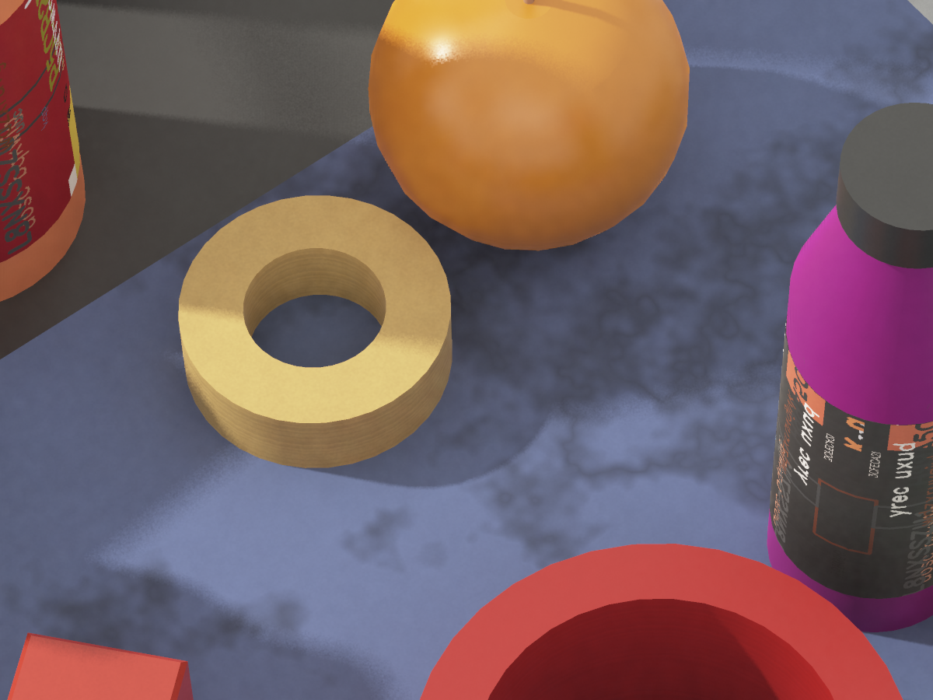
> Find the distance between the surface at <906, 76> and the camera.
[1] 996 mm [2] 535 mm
1
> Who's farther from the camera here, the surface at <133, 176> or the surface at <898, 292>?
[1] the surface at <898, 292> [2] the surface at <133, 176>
2
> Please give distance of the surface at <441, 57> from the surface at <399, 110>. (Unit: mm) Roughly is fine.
17 mm
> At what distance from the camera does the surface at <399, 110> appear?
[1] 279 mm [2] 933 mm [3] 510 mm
2
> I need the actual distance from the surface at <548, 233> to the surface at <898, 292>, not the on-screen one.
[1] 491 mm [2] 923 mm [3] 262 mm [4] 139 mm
4
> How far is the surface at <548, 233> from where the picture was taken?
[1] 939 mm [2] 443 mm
1
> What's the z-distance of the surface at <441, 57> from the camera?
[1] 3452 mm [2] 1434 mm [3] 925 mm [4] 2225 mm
3
